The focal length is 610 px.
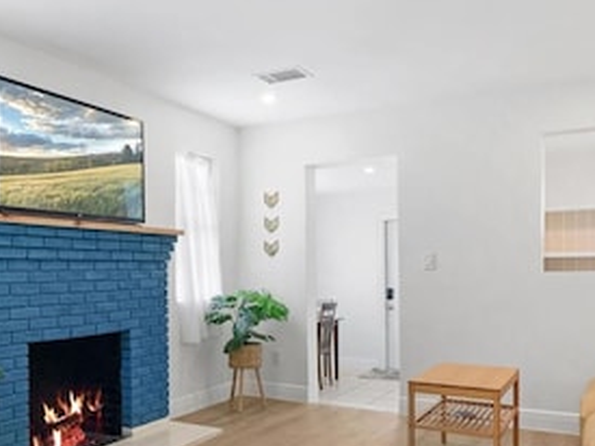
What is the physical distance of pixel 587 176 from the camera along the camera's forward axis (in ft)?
22.6

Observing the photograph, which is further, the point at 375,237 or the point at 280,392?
the point at 375,237

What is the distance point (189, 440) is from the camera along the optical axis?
4.08 meters

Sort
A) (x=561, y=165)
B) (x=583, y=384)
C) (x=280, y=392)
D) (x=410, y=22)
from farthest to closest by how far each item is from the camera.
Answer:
(x=561, y=165), (x=280, y=392), (x=583, y=384), (x=410, y=22)

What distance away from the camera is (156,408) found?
444 centimetres

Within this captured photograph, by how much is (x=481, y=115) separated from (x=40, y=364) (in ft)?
12.4

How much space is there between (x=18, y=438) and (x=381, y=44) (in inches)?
127

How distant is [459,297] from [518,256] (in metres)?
0.53

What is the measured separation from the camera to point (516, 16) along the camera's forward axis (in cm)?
363

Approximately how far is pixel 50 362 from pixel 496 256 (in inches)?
134

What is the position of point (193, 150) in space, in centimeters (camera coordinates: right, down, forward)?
(-93, -61, 533)

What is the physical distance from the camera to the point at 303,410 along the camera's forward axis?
5213 millimetres

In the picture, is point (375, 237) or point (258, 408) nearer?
point (258, 408)

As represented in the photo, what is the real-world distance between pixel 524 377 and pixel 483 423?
4.38ft

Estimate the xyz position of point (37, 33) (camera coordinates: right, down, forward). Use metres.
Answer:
(-1.54, -1.10, 3.57)

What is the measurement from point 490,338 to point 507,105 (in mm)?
1814

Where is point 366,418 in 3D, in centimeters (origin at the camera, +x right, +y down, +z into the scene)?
(55, 163, 496)

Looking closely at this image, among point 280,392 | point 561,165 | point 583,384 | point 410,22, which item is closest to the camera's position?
point 410,22

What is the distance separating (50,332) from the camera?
3601mm

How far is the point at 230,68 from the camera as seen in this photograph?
4.27 metres

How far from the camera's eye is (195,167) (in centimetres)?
540

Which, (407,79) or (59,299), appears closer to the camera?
(59,299)

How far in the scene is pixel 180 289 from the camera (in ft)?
16.5
